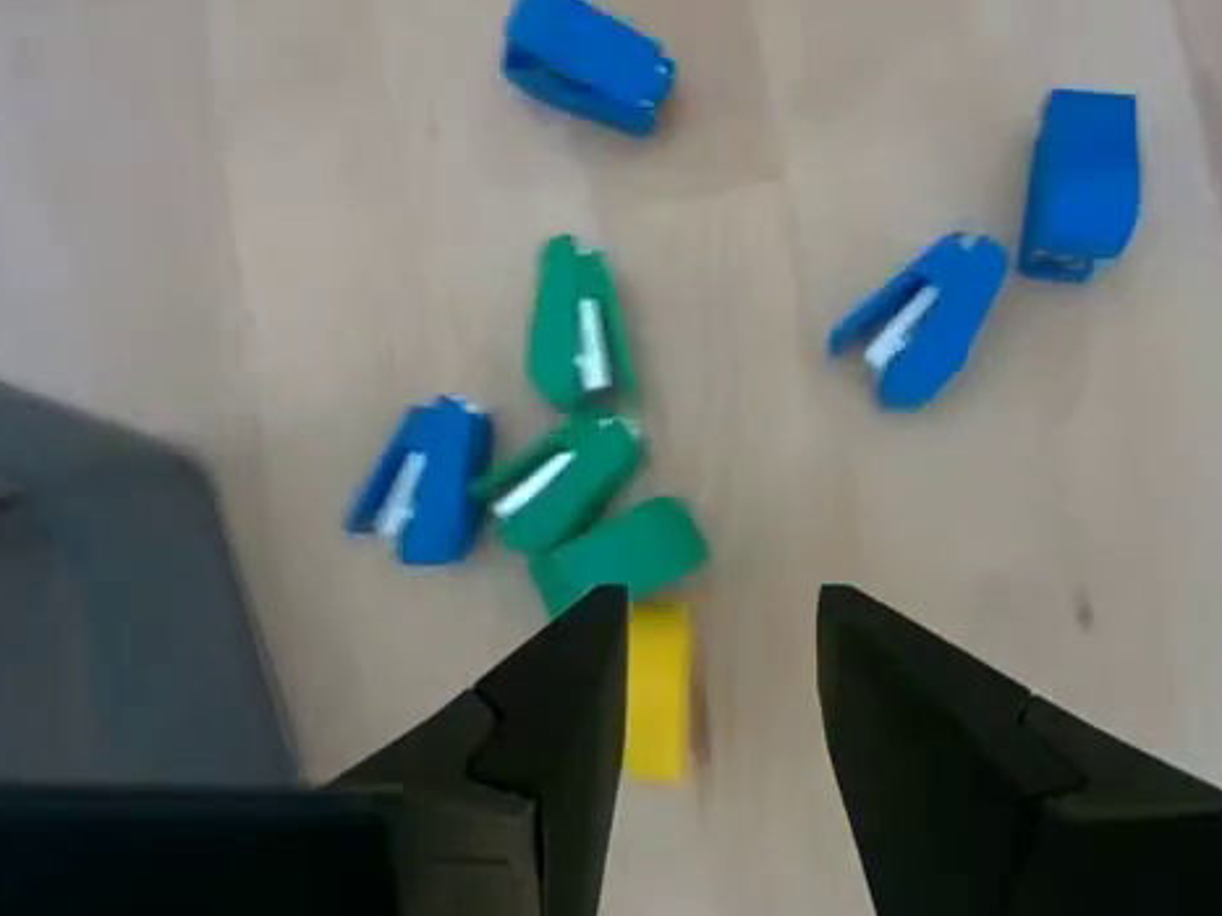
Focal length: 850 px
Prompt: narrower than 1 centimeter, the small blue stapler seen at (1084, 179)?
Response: no

